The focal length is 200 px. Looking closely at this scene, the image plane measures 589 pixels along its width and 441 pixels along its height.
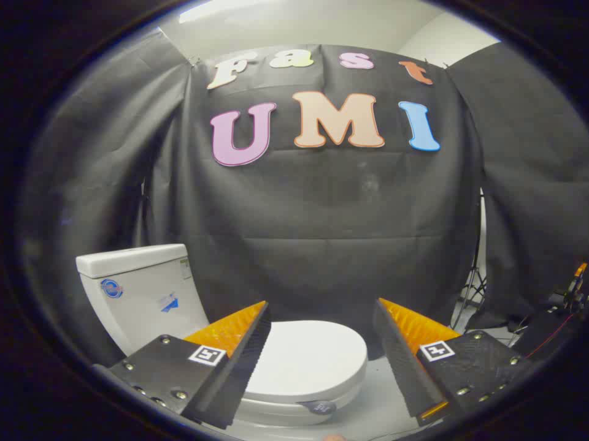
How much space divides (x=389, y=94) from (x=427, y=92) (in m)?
0.266

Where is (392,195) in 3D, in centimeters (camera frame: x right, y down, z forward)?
(37.2, -11.6, 69.8)

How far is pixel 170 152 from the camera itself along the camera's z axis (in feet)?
2.688

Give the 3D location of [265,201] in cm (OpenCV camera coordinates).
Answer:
(-11.3, -8.7, 78.3)

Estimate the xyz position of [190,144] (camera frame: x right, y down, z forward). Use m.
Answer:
(-0.541, -0.442, 0.859)

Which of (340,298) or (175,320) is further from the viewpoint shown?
(340,298)

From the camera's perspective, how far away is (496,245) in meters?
0.613

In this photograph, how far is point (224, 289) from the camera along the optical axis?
0.797 metres

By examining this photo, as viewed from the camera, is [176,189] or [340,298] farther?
[176,189]

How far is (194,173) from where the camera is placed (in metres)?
0.851

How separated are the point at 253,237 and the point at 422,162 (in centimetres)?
78.5

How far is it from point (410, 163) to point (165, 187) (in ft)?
3.591

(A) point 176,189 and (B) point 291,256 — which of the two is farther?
(A) point 176,189

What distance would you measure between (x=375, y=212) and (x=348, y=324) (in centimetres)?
53.2

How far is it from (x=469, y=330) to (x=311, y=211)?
45.77 inches

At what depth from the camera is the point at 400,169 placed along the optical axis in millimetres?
700

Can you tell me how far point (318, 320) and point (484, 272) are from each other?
99.0cm

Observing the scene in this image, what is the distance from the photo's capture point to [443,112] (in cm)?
66.7

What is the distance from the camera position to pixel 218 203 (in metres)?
0.819

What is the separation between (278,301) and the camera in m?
0.759

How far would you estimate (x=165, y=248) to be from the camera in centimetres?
45.6
